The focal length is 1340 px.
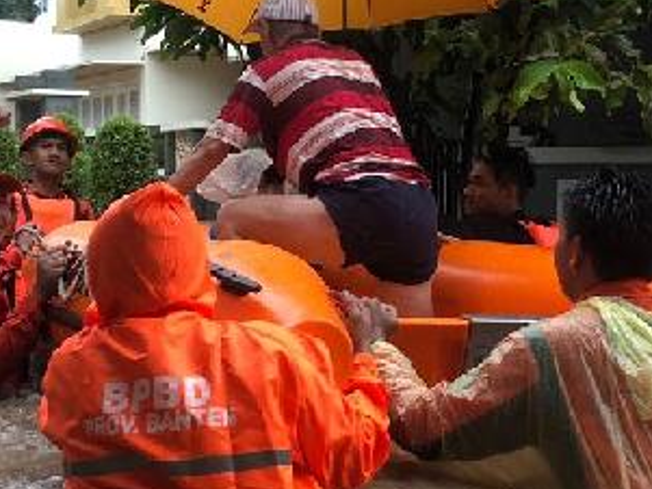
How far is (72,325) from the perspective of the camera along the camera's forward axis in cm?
479

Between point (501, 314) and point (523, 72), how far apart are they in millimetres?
1654

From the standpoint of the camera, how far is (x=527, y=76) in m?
5.94

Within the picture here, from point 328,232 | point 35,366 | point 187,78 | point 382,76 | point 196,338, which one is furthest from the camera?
point 187,78

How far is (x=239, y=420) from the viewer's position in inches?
119

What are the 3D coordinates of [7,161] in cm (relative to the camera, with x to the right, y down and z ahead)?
(-443, -116, 1857)

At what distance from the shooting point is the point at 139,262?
121 inches

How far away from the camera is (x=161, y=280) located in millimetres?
3092

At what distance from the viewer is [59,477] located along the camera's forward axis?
4.16 metres

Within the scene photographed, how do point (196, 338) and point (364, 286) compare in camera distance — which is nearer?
point (196, 338)

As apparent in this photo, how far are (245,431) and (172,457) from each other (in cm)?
17

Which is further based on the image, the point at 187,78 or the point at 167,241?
the point at 187,78

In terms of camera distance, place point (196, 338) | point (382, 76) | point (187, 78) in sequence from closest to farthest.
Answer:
point (196, 338) → point (382, 76) → point (187, 78)

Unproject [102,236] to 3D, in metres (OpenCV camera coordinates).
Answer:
(-0.52, -0.02, 3.10)

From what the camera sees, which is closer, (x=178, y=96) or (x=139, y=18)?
(x=139, y=18)

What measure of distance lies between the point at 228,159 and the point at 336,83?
19.3 inches

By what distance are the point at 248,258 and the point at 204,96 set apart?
1887 centimetres

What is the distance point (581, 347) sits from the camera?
3214 millimetres

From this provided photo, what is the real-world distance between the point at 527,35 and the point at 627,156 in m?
3.38

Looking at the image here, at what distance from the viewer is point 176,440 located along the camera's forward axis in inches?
118

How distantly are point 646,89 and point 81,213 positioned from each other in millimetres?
2996

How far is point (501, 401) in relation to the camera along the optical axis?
11.0 feet

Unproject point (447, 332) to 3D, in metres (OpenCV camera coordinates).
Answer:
(0.39, 0.28, 4.34)
